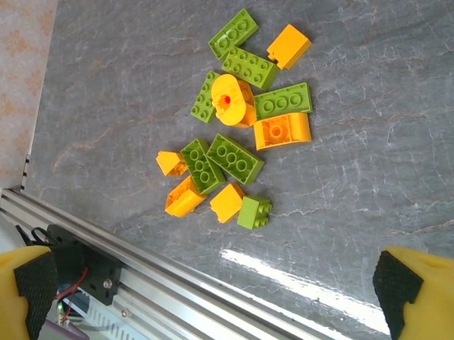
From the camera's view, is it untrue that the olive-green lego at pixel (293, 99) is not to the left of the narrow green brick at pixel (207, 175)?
No

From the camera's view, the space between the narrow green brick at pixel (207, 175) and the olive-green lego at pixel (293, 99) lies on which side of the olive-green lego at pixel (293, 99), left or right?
Left

